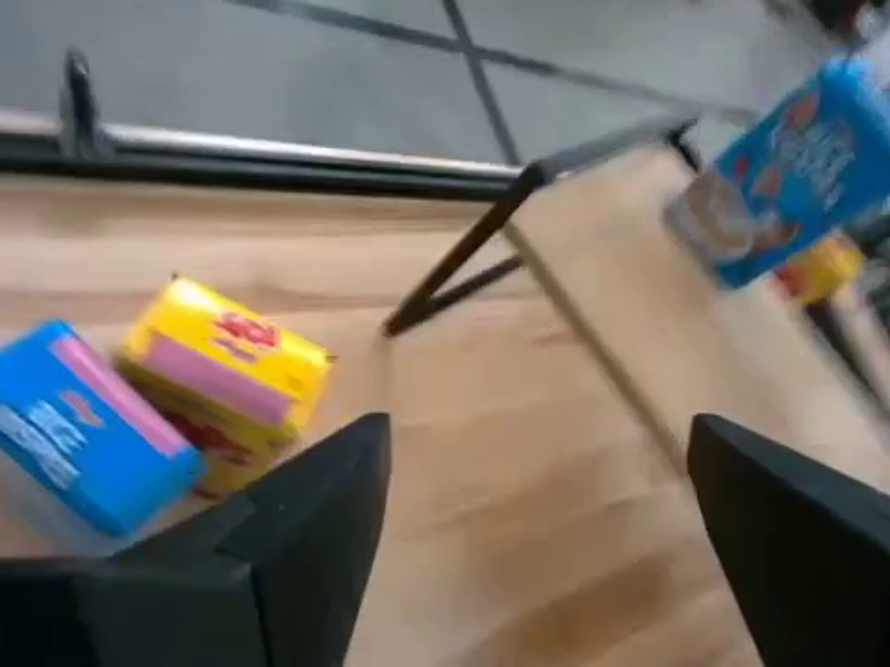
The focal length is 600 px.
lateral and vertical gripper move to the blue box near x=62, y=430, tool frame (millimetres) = left: 150 / down: 38
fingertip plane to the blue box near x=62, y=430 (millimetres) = 73
